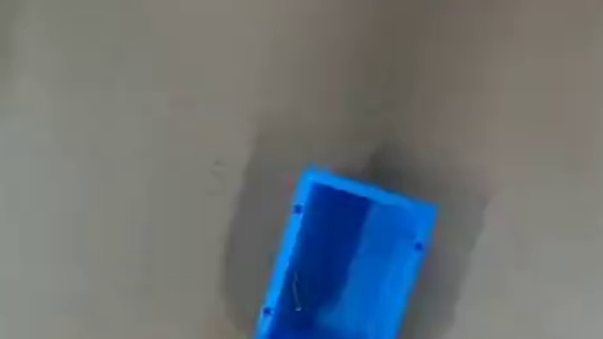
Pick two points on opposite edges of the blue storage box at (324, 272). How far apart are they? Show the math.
Real size ~ 11.3 cm
Opposite edges: (277, 259), (408, 296)
Size in pixels = sqrt((408 - 277)**2 + (296 - 259)**2) = 136 px
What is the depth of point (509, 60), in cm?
57.7
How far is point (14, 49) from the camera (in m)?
0.570
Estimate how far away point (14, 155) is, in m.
0.585
